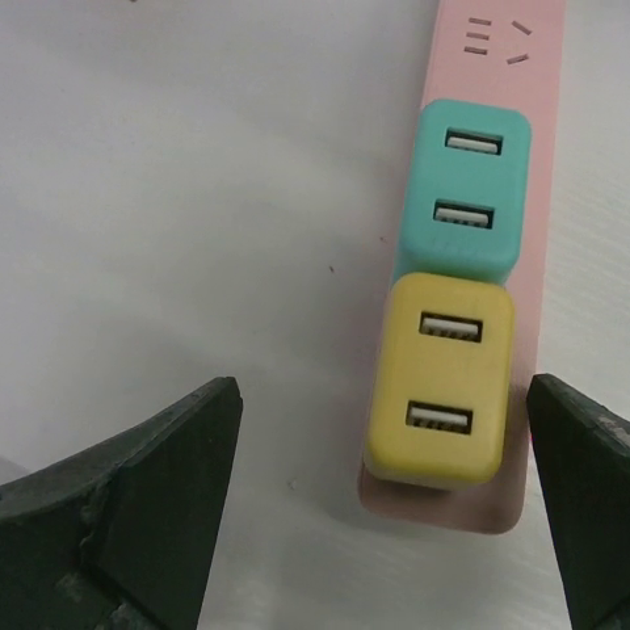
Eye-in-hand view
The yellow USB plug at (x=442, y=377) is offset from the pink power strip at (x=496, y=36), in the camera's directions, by 2.5 centimetres to the left, 10.5 centimetres down and 8.1 centimetres back.
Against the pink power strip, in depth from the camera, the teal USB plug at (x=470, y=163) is closer.
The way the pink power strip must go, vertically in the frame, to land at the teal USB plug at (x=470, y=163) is down.
